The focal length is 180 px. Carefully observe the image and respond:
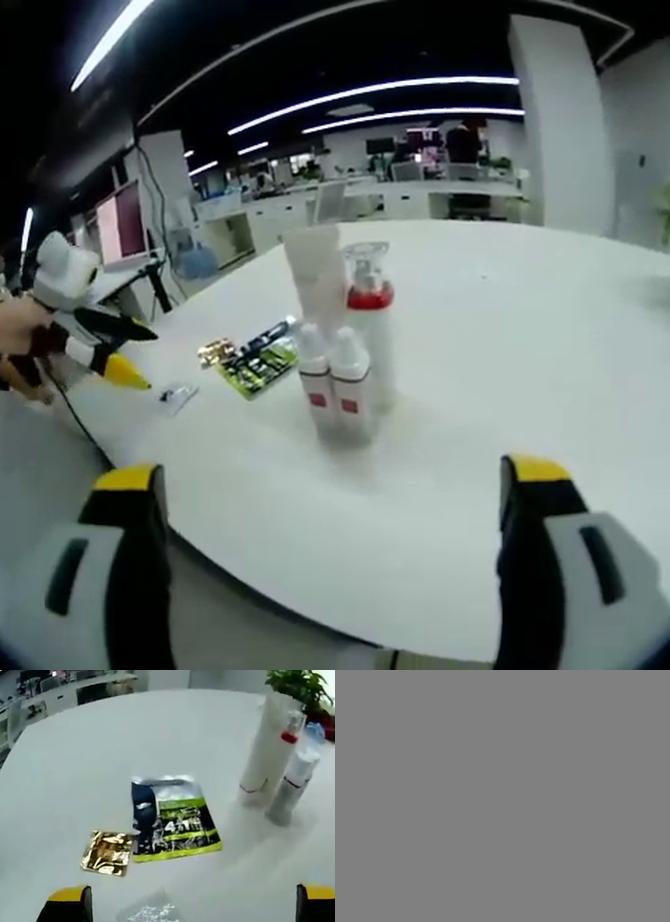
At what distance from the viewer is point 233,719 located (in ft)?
1.964

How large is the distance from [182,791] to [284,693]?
83.6 centimetres

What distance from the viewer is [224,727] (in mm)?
531

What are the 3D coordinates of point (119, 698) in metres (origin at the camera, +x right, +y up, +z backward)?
(-0.265, 0.517, -0.840)

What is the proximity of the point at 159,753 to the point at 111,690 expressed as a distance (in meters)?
3.109

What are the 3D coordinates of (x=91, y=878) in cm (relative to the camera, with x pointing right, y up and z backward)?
(-9.7, -10.0, -19.4)

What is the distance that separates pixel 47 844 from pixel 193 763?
31.2 centimetres

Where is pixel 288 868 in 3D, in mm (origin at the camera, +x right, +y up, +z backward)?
(166, -99, -194)

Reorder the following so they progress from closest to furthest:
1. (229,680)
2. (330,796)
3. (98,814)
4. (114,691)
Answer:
1. (98,814)
2. (330,796)
3. (229,680)
4. (114,691)

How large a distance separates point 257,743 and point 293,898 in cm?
20.9

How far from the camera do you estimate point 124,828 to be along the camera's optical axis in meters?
0.250

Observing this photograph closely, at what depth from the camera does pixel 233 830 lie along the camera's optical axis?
0.807 ft

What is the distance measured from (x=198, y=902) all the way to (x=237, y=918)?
0.049m

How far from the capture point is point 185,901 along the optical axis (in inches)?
6.91

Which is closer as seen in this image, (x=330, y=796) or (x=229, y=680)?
(x=330, y=796)

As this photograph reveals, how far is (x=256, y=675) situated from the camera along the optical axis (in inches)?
75.86

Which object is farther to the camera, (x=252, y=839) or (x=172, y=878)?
(x=252, y=839)

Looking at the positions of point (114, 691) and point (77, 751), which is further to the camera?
point (114, 691)

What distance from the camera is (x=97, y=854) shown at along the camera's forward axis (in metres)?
0.218

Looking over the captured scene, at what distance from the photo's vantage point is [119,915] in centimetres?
16.3

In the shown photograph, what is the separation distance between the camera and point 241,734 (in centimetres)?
50.1

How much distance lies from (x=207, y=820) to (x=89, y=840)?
0.175 meters

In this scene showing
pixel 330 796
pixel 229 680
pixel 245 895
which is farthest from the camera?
pixel 229 680
